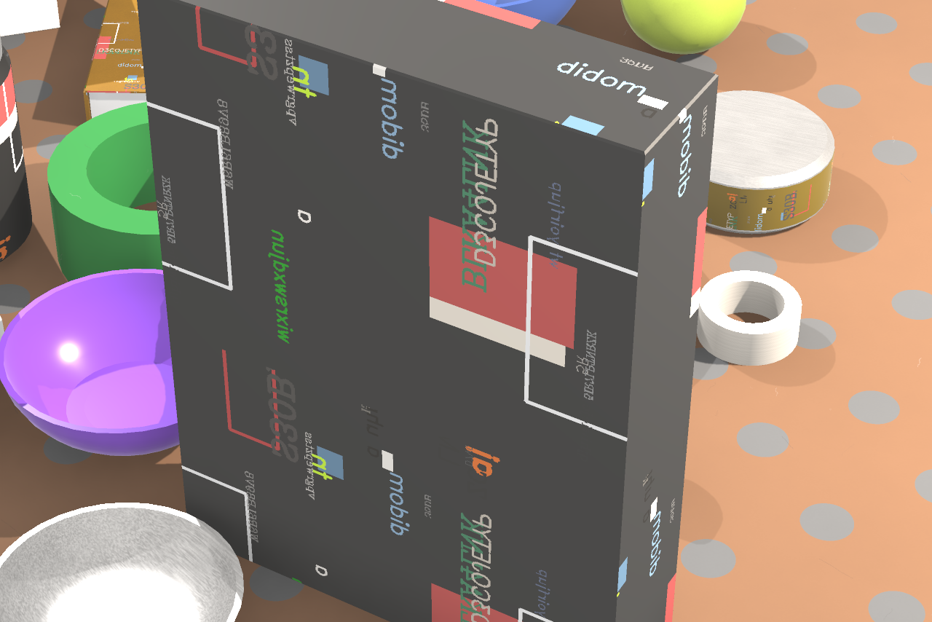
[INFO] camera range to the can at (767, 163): 115.5 cm.
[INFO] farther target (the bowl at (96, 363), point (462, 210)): The bowl at (96, 363).
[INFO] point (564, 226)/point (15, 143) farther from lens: Point (15, 143).
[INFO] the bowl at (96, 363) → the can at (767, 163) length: 34.3 cm.
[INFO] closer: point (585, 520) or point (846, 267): Point (585, 520).
